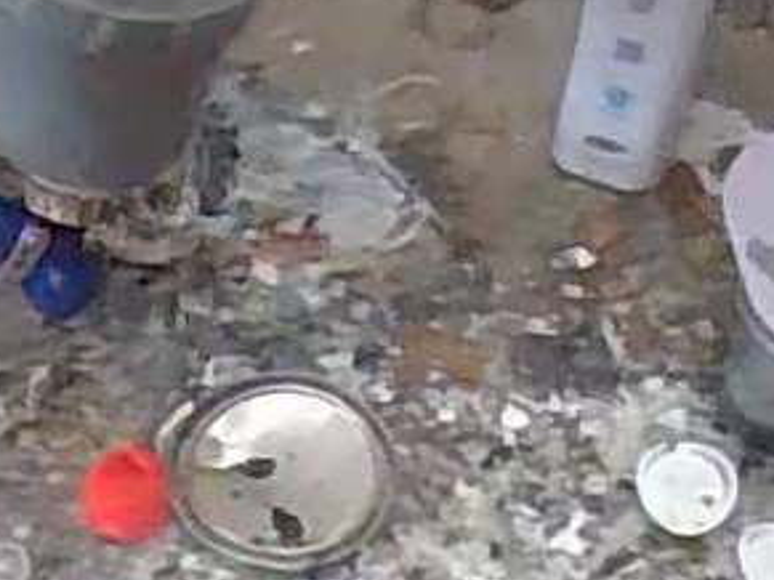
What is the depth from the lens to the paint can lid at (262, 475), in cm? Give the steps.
Edges: (165, 475), (392, 475)
True span parallel to the image plane ≈ 10.2 cm
Span in the image = 392 - 165 = 227 px
Focal length ≈ 1520 px
Distance from the camera = focal length × true span / span in the image = 1520 × 10.2 / 227 = 68.3 cm
